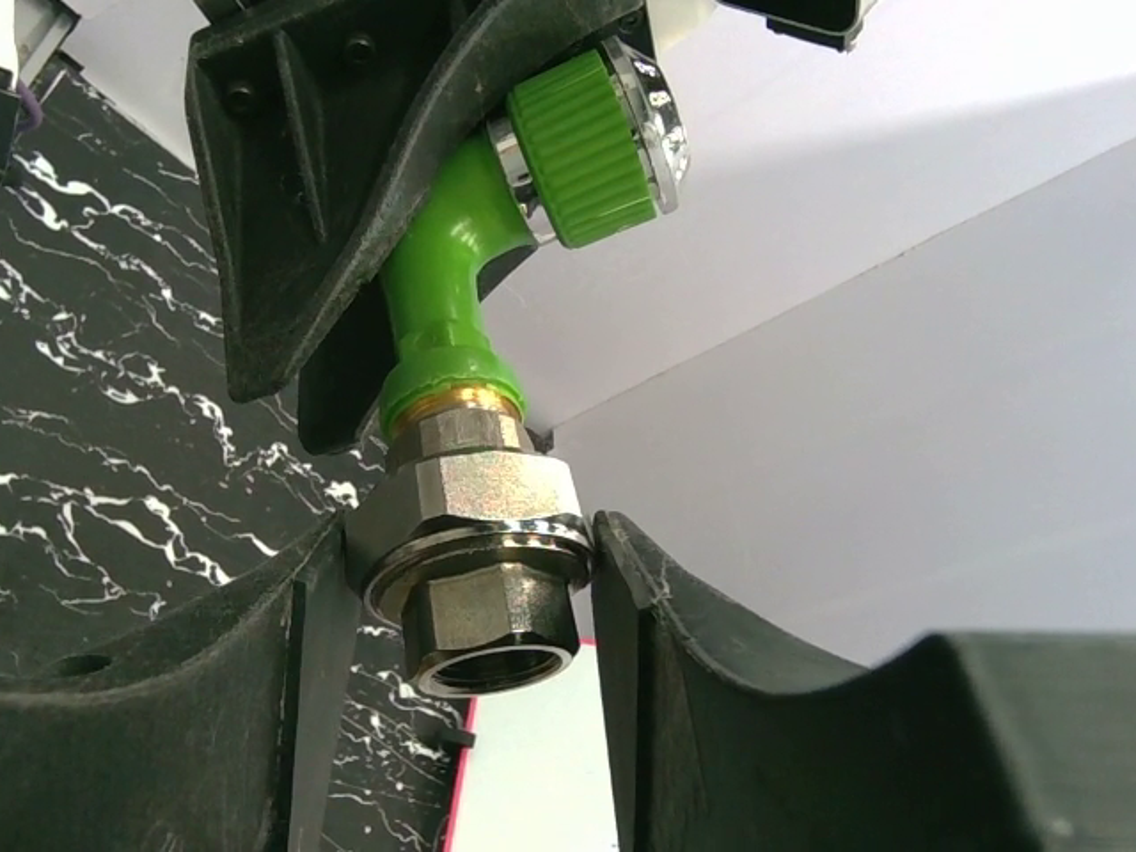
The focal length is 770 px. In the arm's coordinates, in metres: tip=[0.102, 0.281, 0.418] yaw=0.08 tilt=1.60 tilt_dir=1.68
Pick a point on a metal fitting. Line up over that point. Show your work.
Metal fitting: pixel (467, 545)
Where the gripper would land: left of the image
Offset right in the image ≈ -0.020 m, ignoring height (the point only appears right of the landing spot because of the viewpoint)
Offset up in the image ≈ -0.023 m
Image right, in the arm's axes = (cos(yaw), sin(yaw)) = (cos(0.08), sin(0.08)) = (0.997, 0.080)
Image up, in the arm's axes = (-sin(yaw), cos(yaw)) = (-0.080, 0.997)
Move = offset right × image right + offset up × image up = -0.020 × (0.997, 0.080) + (-0.023) × (-0.080, 0.997) = (-0.018, -0.025) m
New position = tip + move = (0.102, 0.281) + (-0.018, -0.025) = (0.084, 0.256) m
Length of the move = √((-0.018)² + (-0.025)²) = 0.031 m
Lined up already (within 0.02 m)? 0.031 ≥ 0.02, so no
